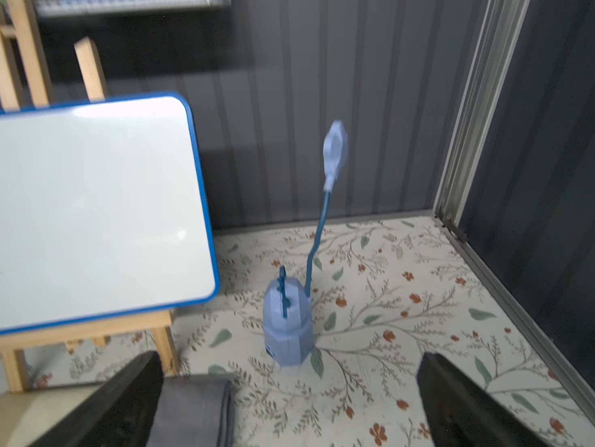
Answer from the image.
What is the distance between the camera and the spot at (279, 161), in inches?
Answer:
~19.7 in
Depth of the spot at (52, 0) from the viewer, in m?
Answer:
~0.256 m
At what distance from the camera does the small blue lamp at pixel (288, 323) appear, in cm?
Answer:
~29.5 cm
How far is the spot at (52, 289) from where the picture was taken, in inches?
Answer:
~11.1 in
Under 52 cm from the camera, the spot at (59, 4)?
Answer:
yes
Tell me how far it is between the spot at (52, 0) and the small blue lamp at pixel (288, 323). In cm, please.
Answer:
~38.2 cm
